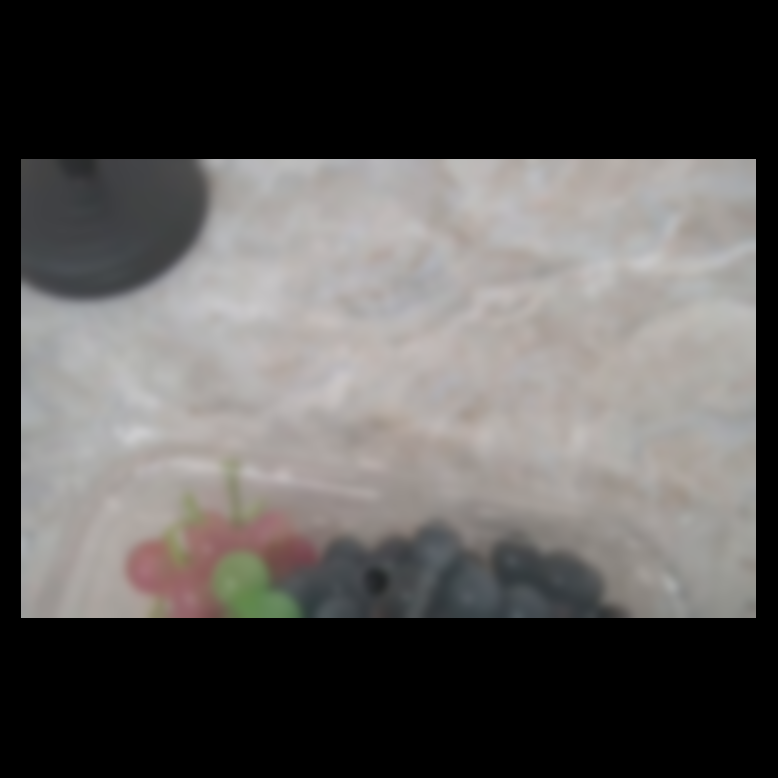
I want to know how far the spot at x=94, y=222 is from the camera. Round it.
31cm
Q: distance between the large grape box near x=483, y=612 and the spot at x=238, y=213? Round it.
25cm
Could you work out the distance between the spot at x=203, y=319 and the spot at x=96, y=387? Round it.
6cm
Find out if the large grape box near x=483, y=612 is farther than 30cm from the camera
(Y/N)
N
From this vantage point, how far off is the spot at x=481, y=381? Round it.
28cm
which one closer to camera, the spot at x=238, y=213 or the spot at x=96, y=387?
the spot at x=96, y=387
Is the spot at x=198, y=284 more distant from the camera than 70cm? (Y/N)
N
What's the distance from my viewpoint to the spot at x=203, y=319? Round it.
30cm
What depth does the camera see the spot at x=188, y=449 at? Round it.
27cm
